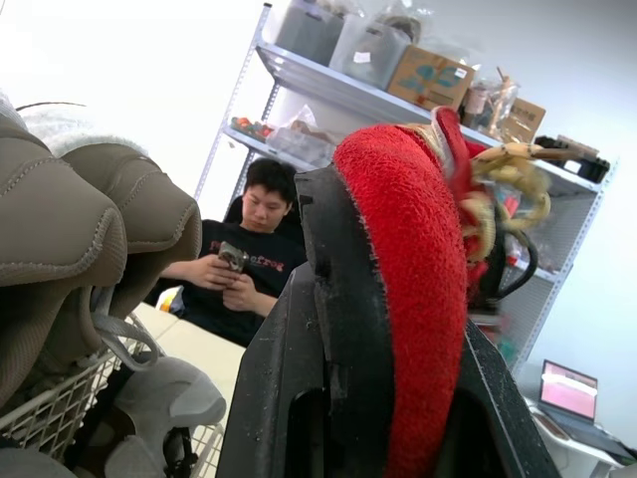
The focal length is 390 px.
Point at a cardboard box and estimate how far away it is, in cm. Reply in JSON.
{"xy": [428, 80], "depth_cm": 145.9}
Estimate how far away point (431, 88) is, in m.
1.460
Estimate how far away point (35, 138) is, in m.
0.138
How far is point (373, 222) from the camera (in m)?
0.061
